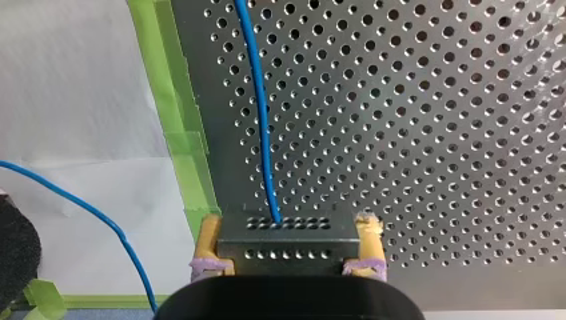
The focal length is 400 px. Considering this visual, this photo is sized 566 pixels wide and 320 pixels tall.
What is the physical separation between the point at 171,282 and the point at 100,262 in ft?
0.317

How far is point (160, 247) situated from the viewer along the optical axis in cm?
48.1

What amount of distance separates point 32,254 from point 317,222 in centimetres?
54.4

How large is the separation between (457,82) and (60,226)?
483 mm

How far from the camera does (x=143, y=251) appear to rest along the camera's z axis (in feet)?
1.611

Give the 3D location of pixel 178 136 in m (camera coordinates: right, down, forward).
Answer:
(-0.107, -0.035, 0.403)

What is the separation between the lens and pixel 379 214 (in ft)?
1.332

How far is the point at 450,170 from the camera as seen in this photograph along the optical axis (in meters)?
0.372

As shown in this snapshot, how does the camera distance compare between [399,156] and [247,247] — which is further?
[399,156]

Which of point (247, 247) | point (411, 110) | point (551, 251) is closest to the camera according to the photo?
point (247, 247)

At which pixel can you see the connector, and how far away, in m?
(287, 243), 0.108 m

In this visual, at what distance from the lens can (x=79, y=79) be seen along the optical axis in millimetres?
401

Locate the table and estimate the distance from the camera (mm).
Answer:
(433, 134), 357 mm

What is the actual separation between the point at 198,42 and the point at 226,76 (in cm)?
3.8

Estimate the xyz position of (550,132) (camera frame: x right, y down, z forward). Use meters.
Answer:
(0.221, -0.032, 0.335)

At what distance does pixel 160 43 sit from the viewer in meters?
0.361

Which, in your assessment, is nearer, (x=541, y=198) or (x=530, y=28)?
(x=530, y=28)

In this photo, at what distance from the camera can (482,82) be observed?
32.9cm

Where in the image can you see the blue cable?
[259,100]

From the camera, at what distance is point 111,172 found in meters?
0.447
